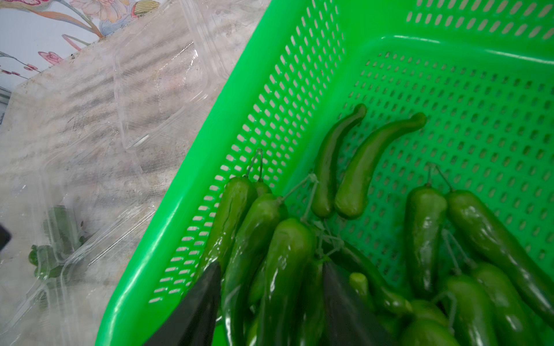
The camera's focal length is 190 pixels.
> If a wipe transition reveals the image starting from the right edge, is the gripper revealed after or before the pepper at x=351, y=198?
after
> If this photo were flipped vertically, would the pepper at x=351, y=198 appear on the right or left side of the gripper?
right
> With x growing to the right, is centre_x minus the green basket at x=456, y=60's x less than zero?
yes
> Suppose two copies of the green basket at x=456, y=60 slid sideways at the same speed in opposite directions. Which way, right or left, is the one that exits the photo first going?
right
